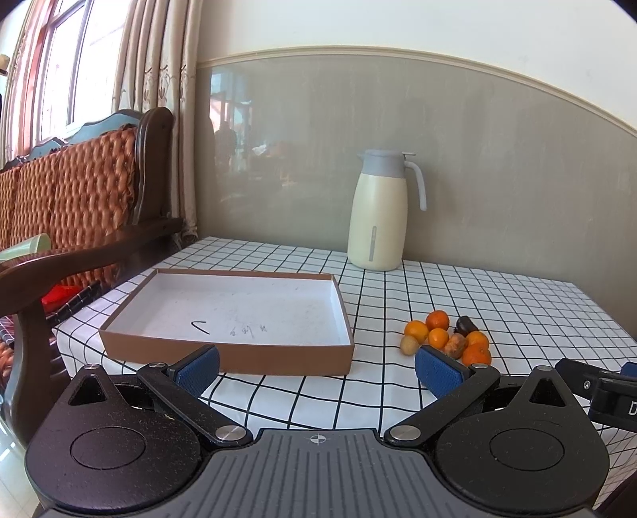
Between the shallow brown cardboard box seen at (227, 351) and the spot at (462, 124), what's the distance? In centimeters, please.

73.8

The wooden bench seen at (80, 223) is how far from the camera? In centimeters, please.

70.7

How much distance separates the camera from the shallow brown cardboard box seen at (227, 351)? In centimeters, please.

32.4

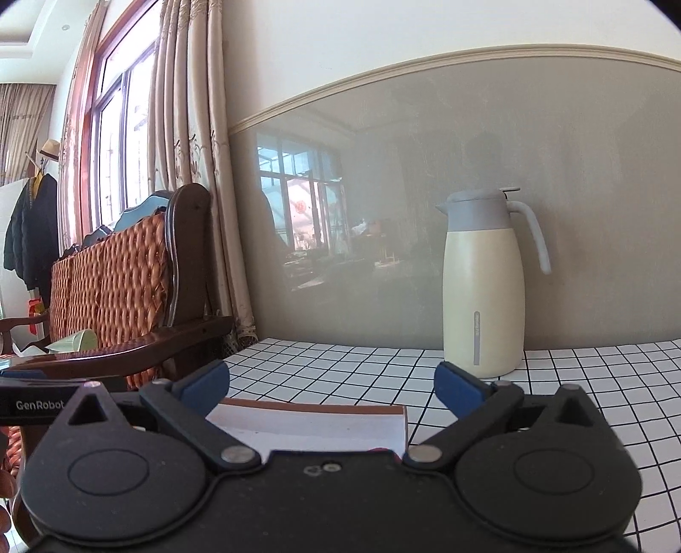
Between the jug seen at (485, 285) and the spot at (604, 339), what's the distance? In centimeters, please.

30.2

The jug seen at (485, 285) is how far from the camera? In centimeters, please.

40.2

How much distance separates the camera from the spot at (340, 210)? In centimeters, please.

64.2

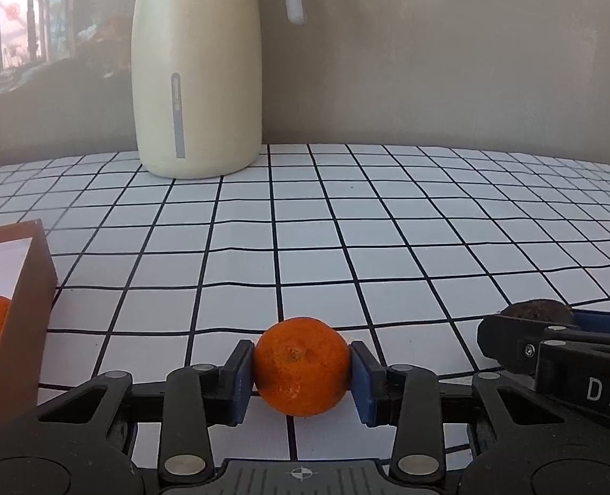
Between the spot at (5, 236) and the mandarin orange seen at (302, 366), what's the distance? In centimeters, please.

19.9

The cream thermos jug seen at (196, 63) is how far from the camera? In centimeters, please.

31.4

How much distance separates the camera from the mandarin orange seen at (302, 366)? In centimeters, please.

13.1

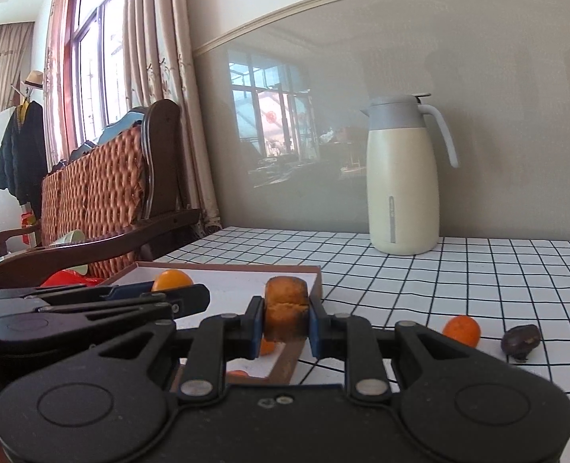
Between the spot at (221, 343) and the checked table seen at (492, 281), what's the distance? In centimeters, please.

41.2

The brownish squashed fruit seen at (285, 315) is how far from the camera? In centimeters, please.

12.4

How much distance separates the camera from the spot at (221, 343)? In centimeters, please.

7.8

